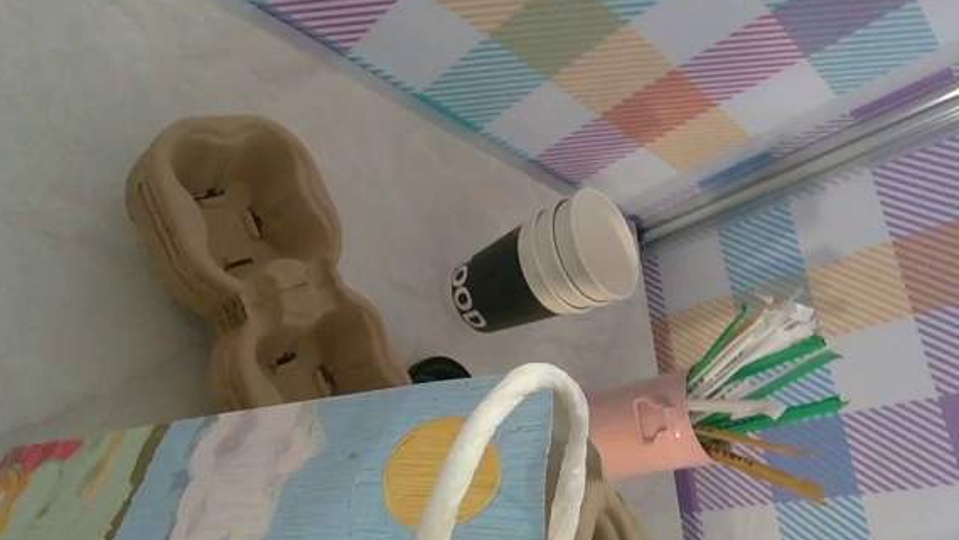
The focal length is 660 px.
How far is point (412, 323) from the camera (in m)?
0.541
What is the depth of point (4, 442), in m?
0.326
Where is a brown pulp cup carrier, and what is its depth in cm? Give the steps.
Position in the image: (230, 206)
Opposite edges: (185, 303), (341, 230)
Size in pixels = √((341 - 185)² + (303 - 230)²) = 172 px
Real size ≈ 10.1 cm
Depth = focal length × real size / size in pixels = 660 × 10.1 / 172 = 38.8 cm
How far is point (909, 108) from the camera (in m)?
0.696
